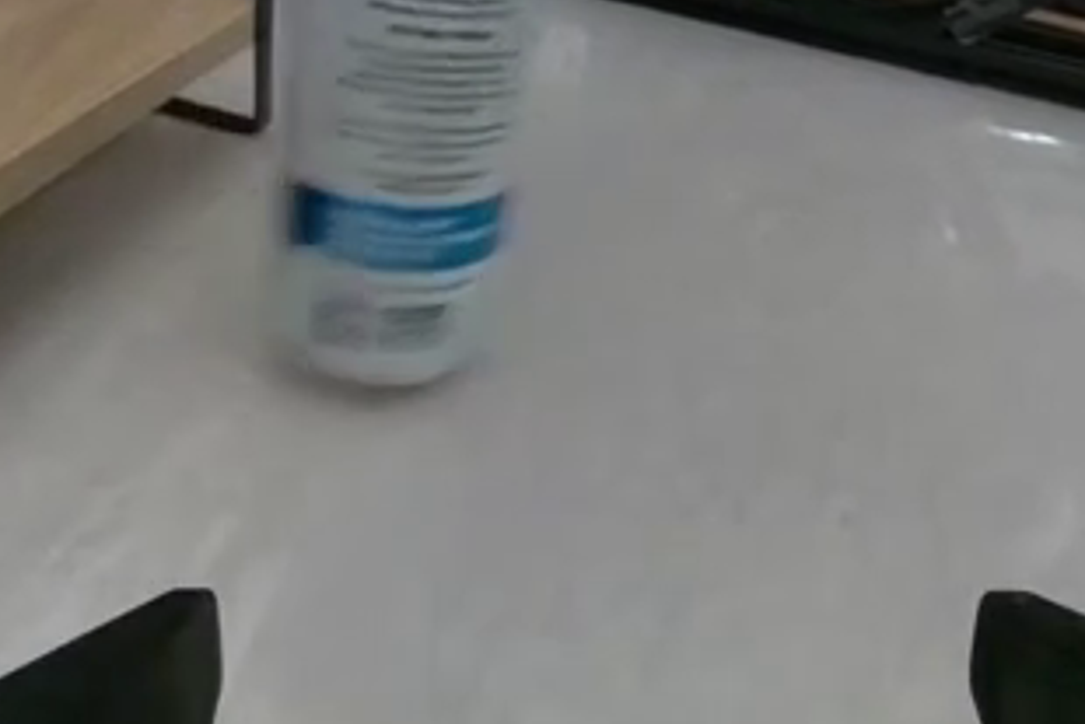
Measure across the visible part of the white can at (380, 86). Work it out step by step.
Physical span ≈ 4.9 cm
Edge pixels: (292, 83), (519, 92)
Span in pixels = √((519 − 292)² + (92 − 83)²) = 227 px
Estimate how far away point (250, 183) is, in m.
0.36
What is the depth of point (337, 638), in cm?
22.4
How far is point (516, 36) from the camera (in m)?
0.24
